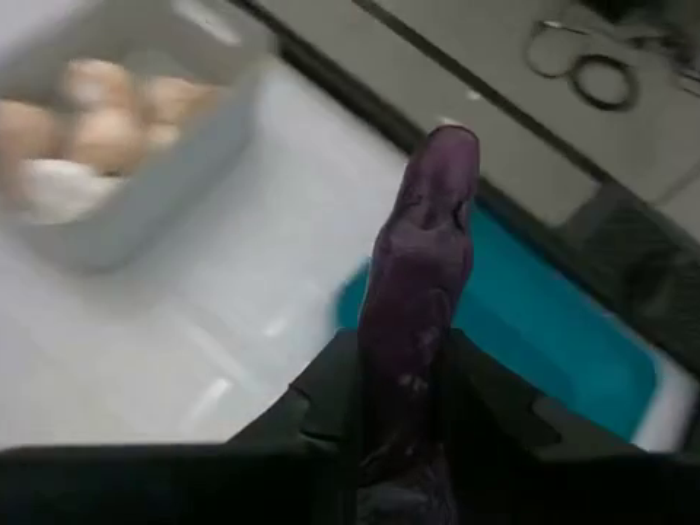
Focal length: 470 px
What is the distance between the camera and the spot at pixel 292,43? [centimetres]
41.1cm.
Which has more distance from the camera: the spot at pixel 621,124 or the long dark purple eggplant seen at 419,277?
The spot at pixel 621,124.
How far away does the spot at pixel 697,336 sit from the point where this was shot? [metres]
0.371m.
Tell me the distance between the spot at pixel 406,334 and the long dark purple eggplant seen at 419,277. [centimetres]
1.1cm.
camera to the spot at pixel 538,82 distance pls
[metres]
1.630m.
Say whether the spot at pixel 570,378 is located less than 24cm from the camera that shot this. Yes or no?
No.
